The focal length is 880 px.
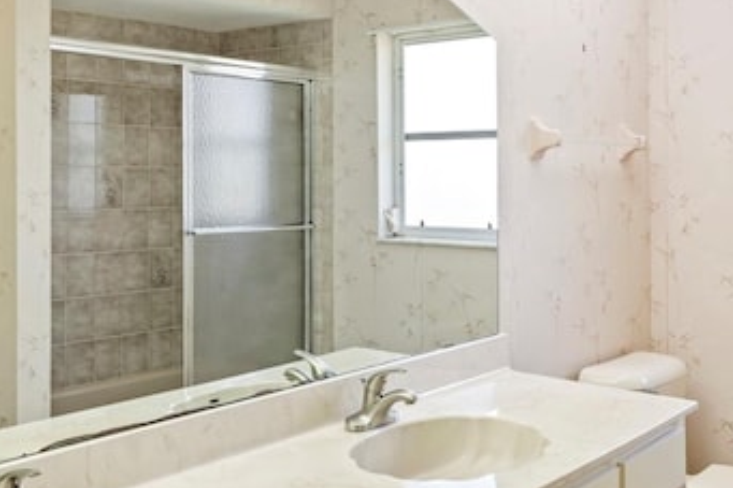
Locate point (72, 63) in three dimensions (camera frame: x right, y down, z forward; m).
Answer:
(-0.53, -0.32, 1.58)

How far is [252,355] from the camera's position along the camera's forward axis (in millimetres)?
1944

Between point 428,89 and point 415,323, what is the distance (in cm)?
64

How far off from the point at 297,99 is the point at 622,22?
66.3 inches

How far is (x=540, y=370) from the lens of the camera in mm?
2814

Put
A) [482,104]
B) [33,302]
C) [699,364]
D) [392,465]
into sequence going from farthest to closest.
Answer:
[699,364] → [482,104] → [392,465] → [33,302]

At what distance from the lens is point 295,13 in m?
2.02

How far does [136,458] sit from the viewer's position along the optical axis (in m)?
1.66

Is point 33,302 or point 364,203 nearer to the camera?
point 33,302

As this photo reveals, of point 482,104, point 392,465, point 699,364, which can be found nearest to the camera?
point 392,465

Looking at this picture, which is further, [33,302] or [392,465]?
[392,465]

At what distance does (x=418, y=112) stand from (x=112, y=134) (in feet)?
3.15

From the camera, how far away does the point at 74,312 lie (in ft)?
5.34

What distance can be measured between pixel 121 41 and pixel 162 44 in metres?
0.09

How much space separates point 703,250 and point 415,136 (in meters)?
1.52

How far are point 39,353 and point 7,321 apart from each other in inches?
3.4

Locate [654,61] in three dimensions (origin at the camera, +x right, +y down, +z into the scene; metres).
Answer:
(1.13, -0.72, 3.38)

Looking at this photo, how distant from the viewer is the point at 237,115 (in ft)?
6.27

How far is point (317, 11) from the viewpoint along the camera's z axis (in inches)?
81.1

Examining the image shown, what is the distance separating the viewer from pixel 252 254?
1977mm

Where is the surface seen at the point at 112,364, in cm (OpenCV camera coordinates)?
(-47, 22, 169)

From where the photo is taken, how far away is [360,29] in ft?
7.15
